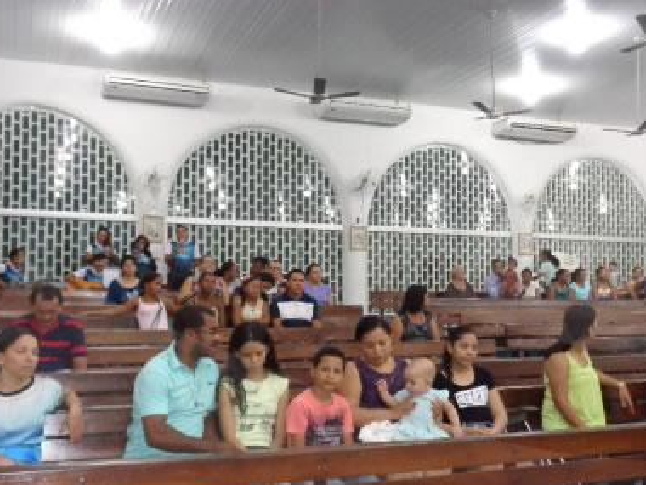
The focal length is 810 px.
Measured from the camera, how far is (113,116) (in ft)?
30.3

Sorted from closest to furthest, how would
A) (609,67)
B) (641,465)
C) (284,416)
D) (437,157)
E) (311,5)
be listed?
(641,465)
(284,416)
(311,5)
(609,67)
(437,157)

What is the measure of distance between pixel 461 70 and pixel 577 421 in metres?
6.86

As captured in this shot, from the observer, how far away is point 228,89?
983 cm

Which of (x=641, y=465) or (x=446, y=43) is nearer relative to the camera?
(x=641, y=465)

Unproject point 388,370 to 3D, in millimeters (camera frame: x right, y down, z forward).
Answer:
(241, 470, 2952)

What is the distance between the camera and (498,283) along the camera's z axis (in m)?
9.60

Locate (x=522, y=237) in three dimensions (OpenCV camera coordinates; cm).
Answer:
(287, -7, 1146)

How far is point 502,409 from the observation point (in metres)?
2.88

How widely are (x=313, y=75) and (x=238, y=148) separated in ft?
4.40

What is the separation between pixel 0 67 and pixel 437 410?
24.5 ft

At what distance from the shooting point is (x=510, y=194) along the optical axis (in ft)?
37.4

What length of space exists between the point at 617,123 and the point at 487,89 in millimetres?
2994

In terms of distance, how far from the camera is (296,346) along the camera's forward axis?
432cm

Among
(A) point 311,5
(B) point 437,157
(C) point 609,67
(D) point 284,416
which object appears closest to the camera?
(D) point 284,416

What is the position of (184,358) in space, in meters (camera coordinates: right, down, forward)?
(-0.47, 0.39, 2.76)

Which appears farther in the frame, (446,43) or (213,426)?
(446,43)

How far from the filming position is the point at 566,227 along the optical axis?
1199 centimetres

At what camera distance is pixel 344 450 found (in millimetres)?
1960

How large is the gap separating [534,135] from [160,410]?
9.19 metres

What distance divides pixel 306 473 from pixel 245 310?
333 cm

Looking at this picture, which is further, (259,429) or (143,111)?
(143,111)

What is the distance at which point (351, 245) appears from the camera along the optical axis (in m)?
10.4
